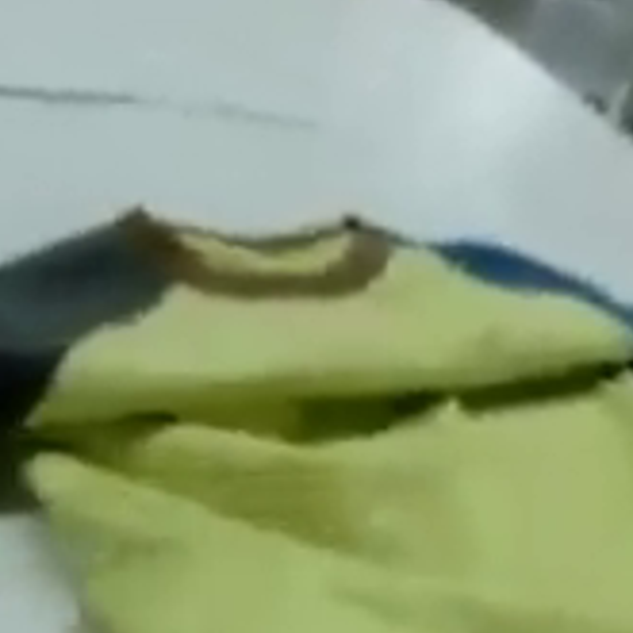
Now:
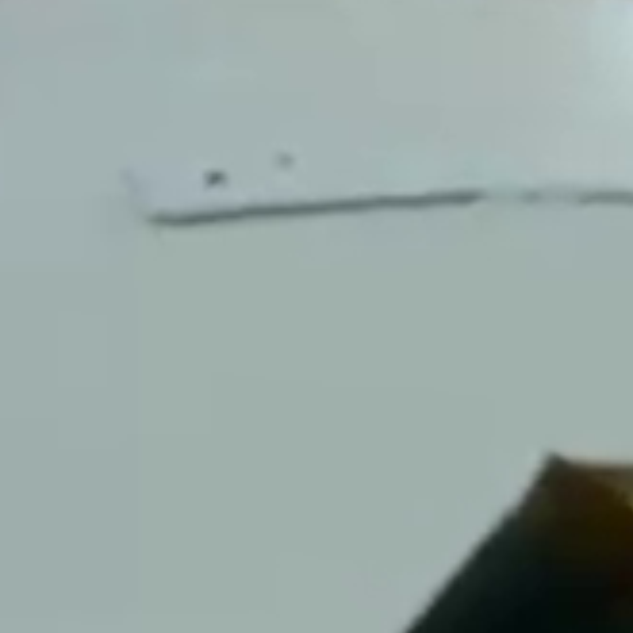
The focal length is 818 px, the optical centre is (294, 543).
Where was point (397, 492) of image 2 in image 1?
[2, 218]
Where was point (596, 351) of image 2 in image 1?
[167, 182]
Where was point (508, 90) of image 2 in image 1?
[228, 44]
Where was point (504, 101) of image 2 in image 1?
[218, 51]
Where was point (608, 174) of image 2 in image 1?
[261, 102]
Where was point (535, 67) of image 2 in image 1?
[267, 33]
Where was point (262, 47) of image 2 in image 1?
out of view
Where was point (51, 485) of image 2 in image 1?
out of view
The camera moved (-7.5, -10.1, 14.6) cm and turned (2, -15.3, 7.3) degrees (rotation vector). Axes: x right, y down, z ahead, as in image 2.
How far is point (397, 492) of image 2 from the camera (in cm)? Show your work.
Same point in image 1: (2, 218)
Lens distortion: too large to triangulate
Estimated depth ≈ 18.6 cm
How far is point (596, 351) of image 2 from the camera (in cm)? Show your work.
Same point in image 1: (167, 182)
Lens distortion: too large to triangulate
Estimated depth ≈ 23.1 cm
